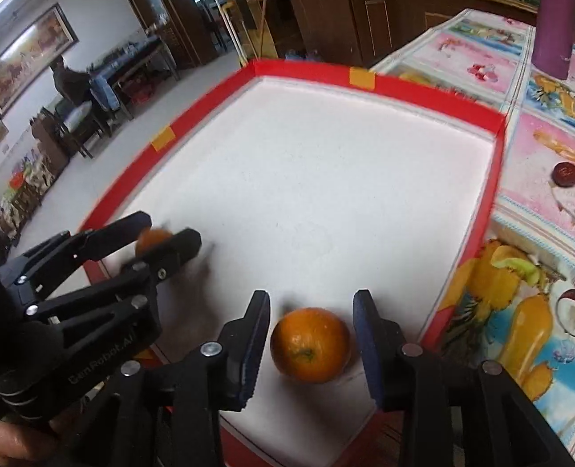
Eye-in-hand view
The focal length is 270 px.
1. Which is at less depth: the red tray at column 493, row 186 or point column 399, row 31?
the red tray at column 493, row 186
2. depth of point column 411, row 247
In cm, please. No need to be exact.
14cm
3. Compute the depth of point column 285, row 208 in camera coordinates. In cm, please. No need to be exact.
17cm
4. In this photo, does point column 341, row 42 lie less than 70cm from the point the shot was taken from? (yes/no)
no
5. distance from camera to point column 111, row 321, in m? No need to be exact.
0.08m
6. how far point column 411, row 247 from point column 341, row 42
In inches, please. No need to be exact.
60in
